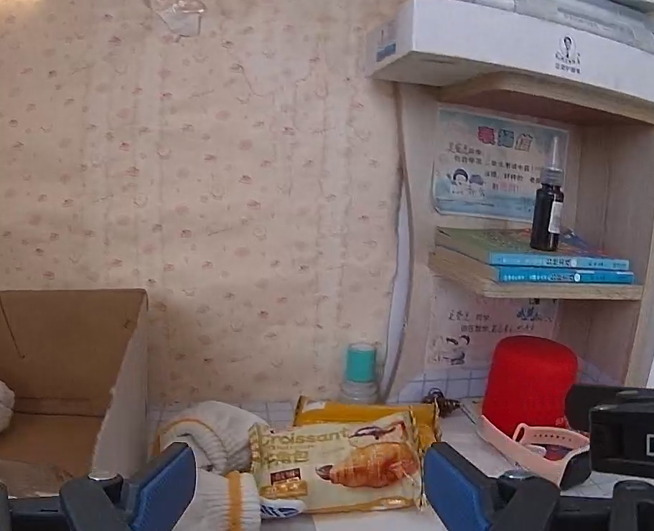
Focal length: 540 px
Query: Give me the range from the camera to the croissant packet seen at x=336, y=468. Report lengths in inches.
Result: Roughly 12.7 in.
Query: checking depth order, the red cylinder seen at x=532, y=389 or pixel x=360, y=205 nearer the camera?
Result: The red cylinder seen at x=532, y=389.
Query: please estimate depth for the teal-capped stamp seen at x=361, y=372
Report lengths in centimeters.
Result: Roughly 49.5 cm.
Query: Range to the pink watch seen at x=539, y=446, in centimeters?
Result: Roughly 39.0 cm.
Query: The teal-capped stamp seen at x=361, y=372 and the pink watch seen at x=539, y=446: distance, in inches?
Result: Roughly 7.1 in.
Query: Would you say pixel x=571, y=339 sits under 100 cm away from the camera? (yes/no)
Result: Yes.
